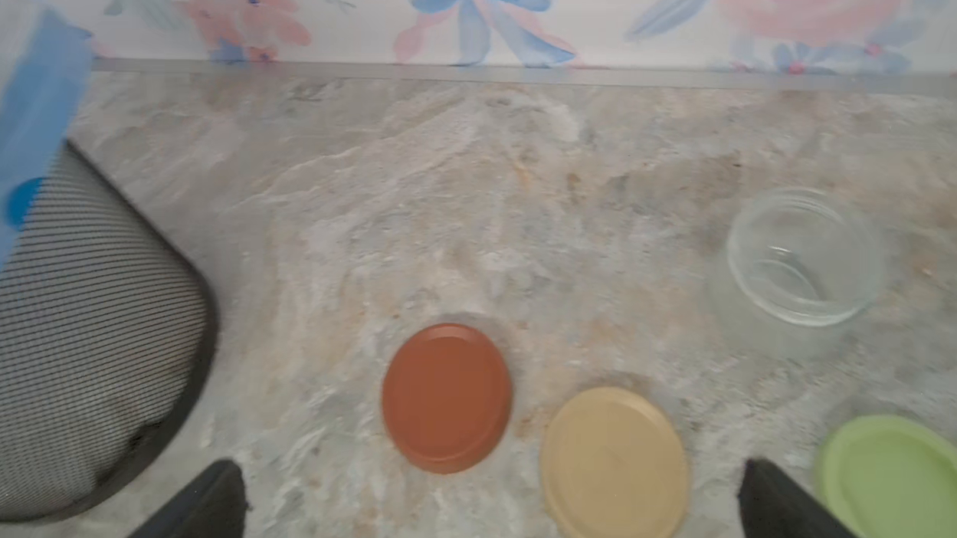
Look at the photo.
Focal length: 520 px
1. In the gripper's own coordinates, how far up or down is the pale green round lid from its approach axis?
Down 168 millimetres.
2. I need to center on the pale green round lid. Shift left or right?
Right.
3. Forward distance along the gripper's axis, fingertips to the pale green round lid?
111 millimetres.
